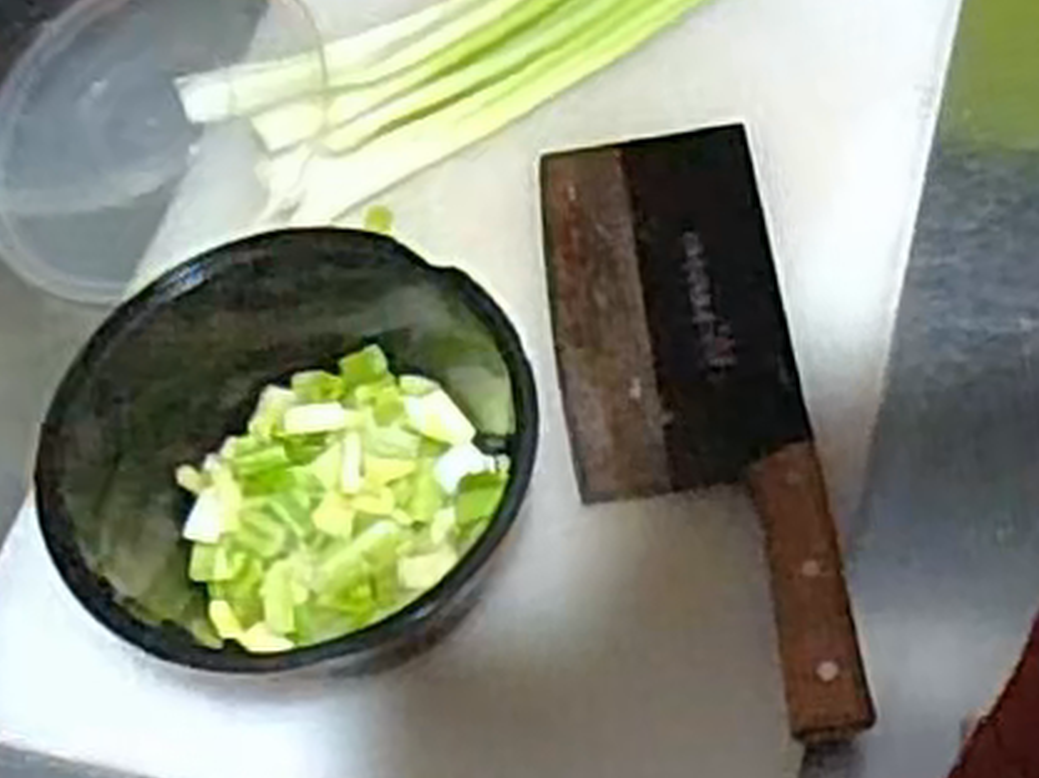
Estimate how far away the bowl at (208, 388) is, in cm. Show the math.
Edge pixels: (34, 450), (536, 450)
Physical size ≈ 18.6 cm
Size in pixels = 536 − 34 = 502 px
Focal length ≈ 1550 px
Distance = focal length × physical size / size in pixels = 1550 × 18.6 / 502 = 57.4 cm
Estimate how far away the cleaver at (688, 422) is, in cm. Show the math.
Edge pixels: (661, 133), (801, 745)
Physical size ≈ 25.4 cm
Size in pixels = √((801 − 661)² + (745 − 133)²) = 628 px
Distance = focal length × physical size / size in pixels = 1550 × 25.4 / 628 = 62.7 cm
